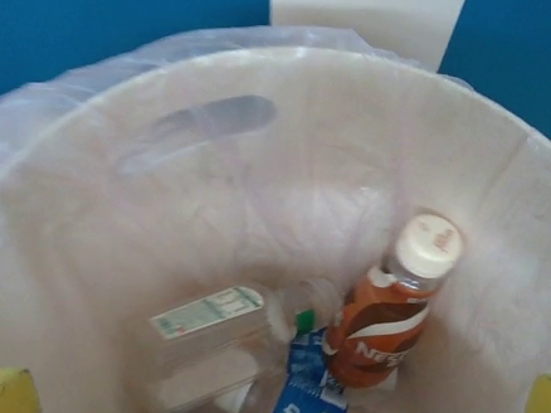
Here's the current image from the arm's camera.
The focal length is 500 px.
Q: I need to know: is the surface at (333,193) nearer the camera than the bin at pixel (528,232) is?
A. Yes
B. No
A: B
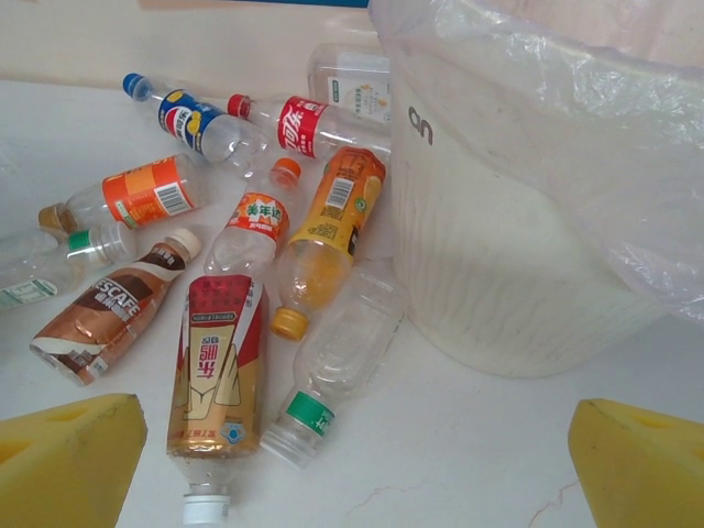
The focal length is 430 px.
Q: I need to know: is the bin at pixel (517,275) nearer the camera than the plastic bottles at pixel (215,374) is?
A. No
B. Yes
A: B
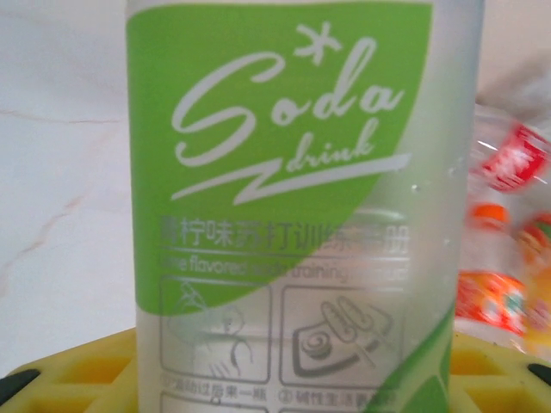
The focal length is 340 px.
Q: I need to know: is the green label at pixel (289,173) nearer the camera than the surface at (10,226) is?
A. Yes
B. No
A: A
